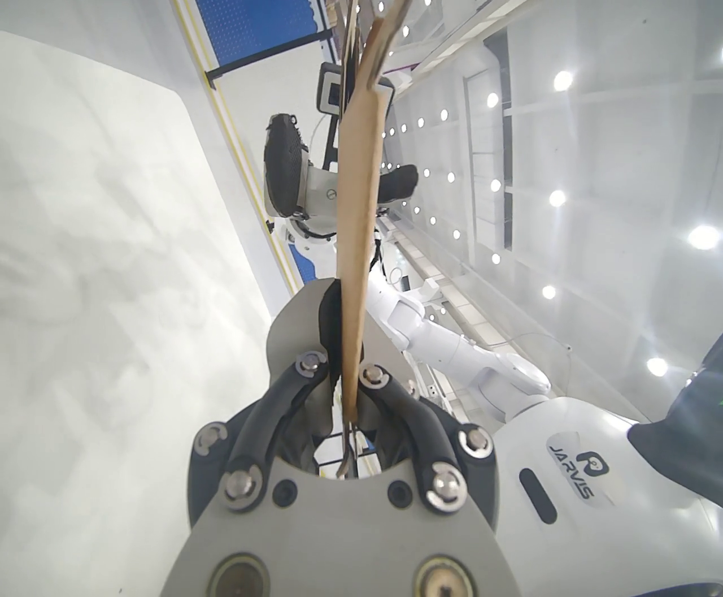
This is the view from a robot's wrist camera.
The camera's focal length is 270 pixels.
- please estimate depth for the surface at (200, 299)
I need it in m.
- 0.41 meters
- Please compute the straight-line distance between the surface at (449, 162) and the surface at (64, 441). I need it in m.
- 6.37 meters
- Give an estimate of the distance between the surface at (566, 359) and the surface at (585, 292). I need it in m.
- 1.15 meters
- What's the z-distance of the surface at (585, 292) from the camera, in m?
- 3.49 meters
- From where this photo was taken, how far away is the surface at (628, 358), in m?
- 3.15 meters
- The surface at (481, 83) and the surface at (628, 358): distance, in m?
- 4.40 meters
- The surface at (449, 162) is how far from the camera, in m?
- 5.35 meters
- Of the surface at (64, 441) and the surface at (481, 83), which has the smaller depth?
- The surface at (64, 441)
